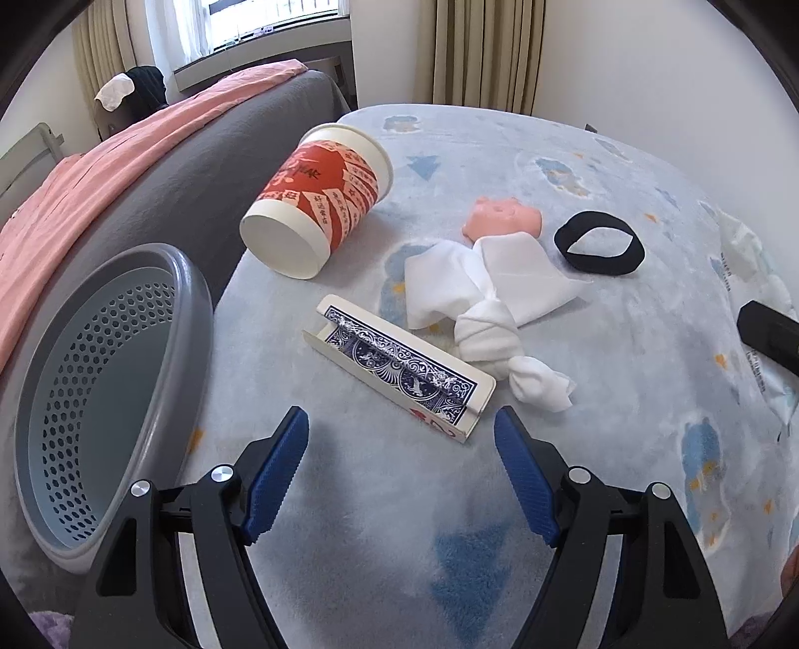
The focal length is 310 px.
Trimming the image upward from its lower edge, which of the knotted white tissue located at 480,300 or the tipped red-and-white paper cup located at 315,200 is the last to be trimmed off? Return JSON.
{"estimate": "the tipped red-and-white paper cup"}

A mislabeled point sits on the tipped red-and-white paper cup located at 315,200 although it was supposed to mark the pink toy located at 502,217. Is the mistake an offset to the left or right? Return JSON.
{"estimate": "left"}

